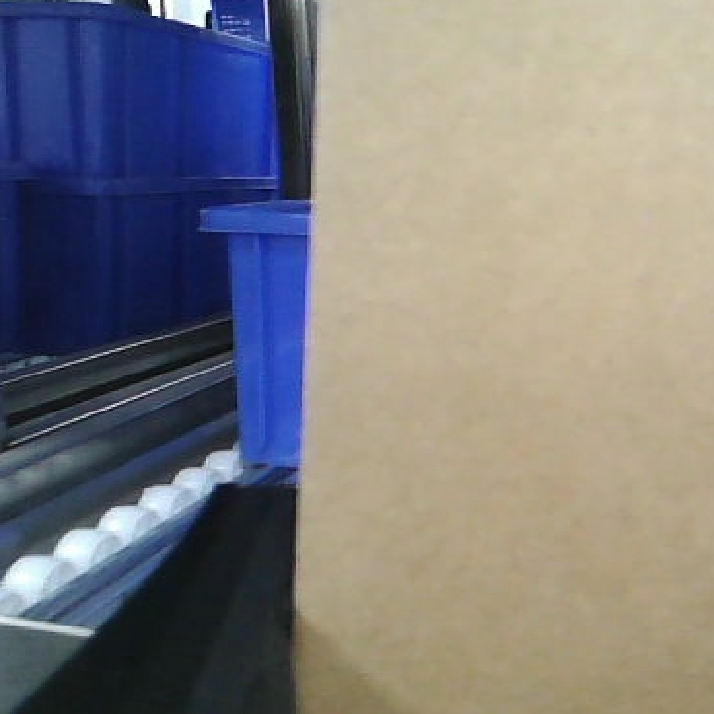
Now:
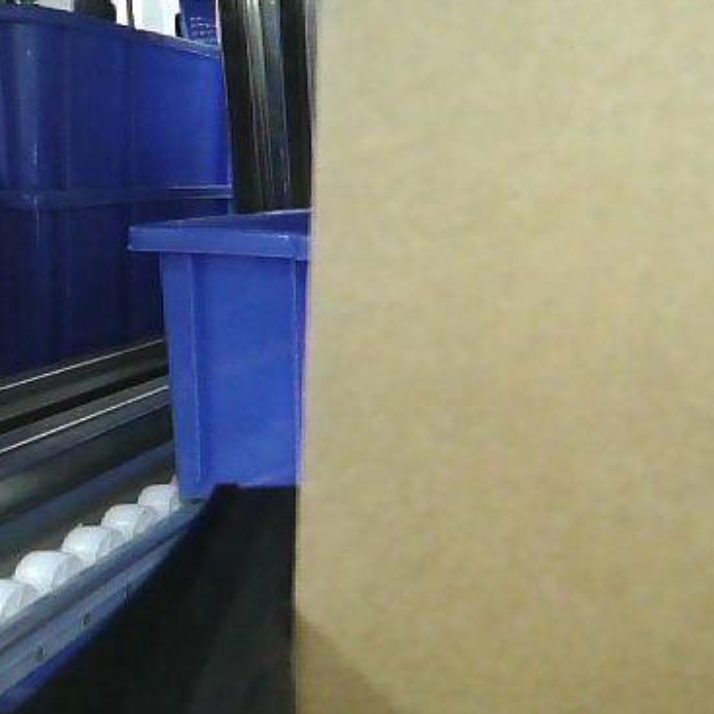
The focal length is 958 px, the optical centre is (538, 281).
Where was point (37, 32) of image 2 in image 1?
[103, 28]
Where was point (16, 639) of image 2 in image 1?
[105, 582]
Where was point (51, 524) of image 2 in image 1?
[129, 482]
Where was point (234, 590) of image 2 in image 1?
on the gripper
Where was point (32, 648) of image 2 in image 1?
[119, 591]
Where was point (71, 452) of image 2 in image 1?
[139, 421]
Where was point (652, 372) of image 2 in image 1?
moved
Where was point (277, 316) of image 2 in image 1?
hidden
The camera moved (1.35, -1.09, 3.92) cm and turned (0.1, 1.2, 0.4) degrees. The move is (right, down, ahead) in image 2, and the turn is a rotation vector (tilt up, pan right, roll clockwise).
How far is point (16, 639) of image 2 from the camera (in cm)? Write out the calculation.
Match in image 1: (105, 582)
Lens distortion: small
With the camera's turn undone = (105, 582) rotated by (-0.1, -1.2, -0.4) degrees = (83, 590)
Parallax in x = 83 - 16 = 67 px
Pixels from centre = 83 - 538 = -455 px
Depth = (focal length * move right - pixels from centre * move ahead) / parallax = (958 * 1.35 - (-455) * 3.92) / 67 = (1293.3 - (-1783.6)) / 67 = 3076.9 / 67 = 45.9 cm
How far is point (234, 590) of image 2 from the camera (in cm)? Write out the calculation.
Match in image 1: it moves with the camera, so can't triangulate
Depth by eye ≈ 8.4 cm
